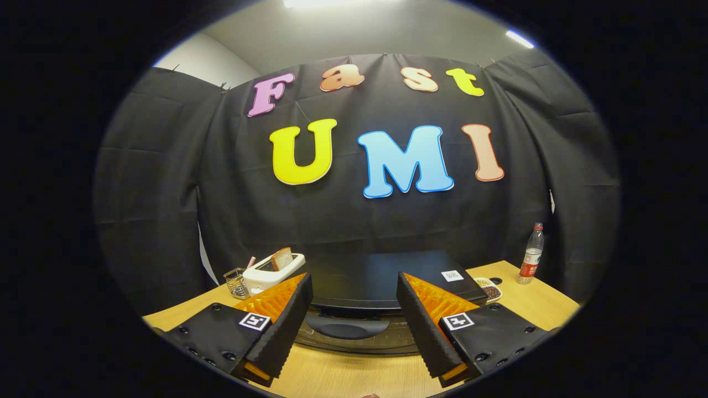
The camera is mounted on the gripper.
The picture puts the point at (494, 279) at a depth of 414 millimeters.
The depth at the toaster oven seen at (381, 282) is 261 millimeters.
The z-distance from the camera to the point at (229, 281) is 435 millimeters.
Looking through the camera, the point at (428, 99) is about 655 millimeters away.
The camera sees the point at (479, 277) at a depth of 457 millimeters.
